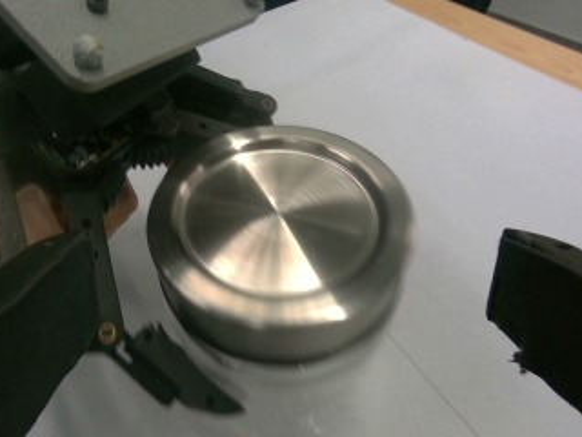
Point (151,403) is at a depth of 20.9 cm.
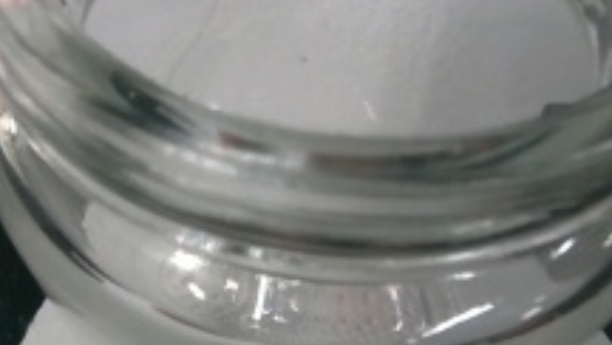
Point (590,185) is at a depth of 7.8 cm.
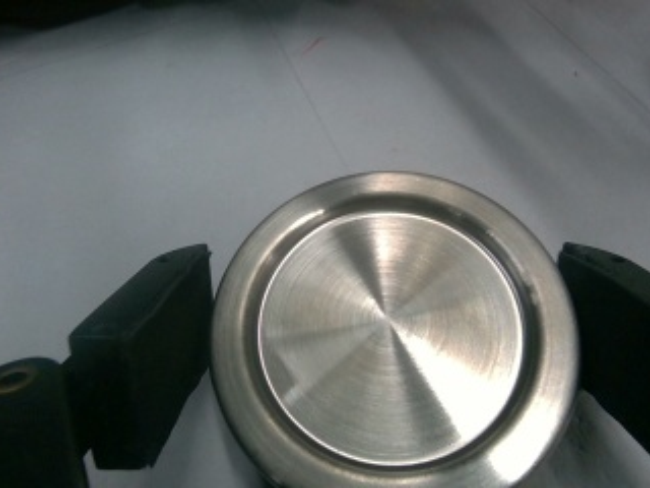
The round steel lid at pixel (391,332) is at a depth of 7.5 cm.
